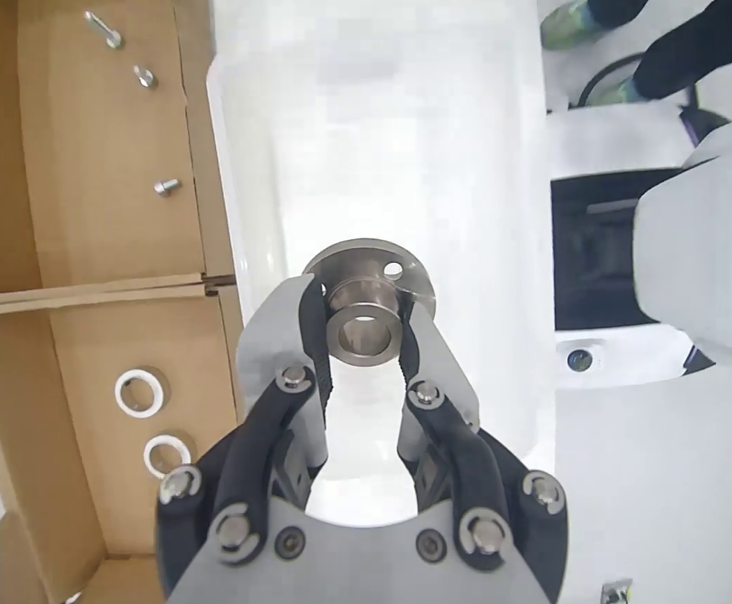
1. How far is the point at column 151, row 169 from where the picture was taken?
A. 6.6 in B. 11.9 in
B
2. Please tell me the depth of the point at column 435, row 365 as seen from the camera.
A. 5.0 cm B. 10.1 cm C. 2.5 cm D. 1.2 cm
B
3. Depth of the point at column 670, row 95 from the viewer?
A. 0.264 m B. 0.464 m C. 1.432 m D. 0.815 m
D
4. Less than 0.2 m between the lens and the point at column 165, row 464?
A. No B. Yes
A
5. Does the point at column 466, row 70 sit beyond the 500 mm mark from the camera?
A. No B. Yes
A
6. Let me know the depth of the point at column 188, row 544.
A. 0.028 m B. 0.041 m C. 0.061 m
C
